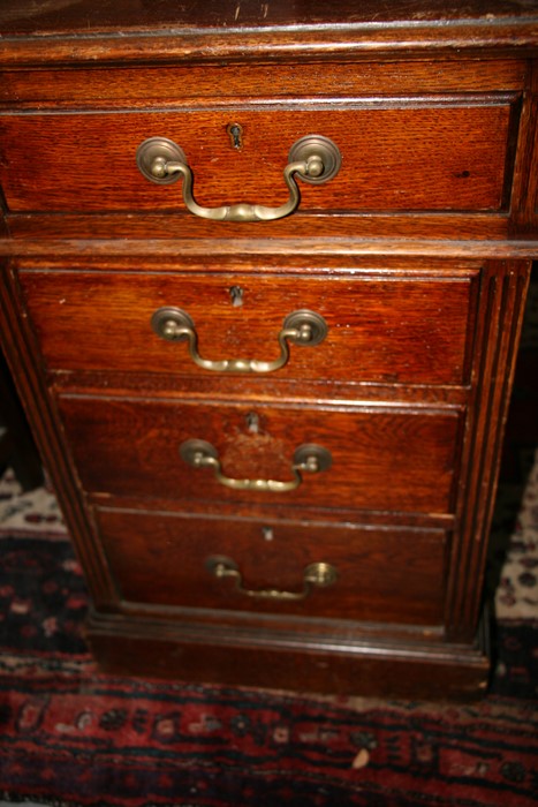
- 3D distance between the drawer front at pixel (255, 325) and the brass hardware at pixel (300, 163): 15.7 centimetres
- depth of the drawer front at pixel (255, 325): 97.2 centimetres
- camera range to the carved reeded pilaster at pixel (484, 437): 100.6 centimetres
- the brass hardware at pixel (300, 163) z distance from camera: 86.4 centimetres
- which nearer the surface at (301, 545) vs the surface at (371, 115): The surface at (371, 115)
- depth reading for the surface at (153, 581): 119.6 centimetres
- estimated depth of the surface at (234, 355): 99.4 centimetres
